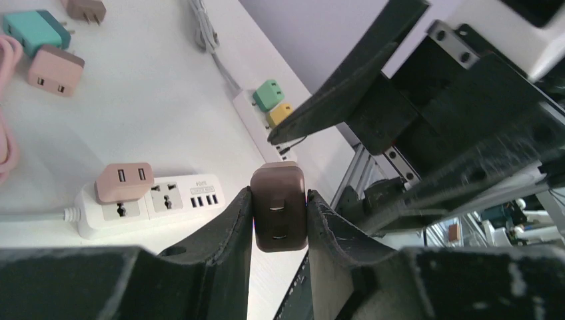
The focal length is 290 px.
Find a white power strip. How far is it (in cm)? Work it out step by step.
Location: (183, 198)
Opposite edges: (81, 213), (221, 189)
Span in pixels = √((221 − 81)² + (213 − 189)²) = 142 px
Actual span ≈ 15.7 cm
Depth = focal length × actual span / span in pixels = 290 × 15.7 / 142 = 32.1 cm
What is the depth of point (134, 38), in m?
0.437
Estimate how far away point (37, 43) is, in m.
0.310
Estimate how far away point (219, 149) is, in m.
0.454
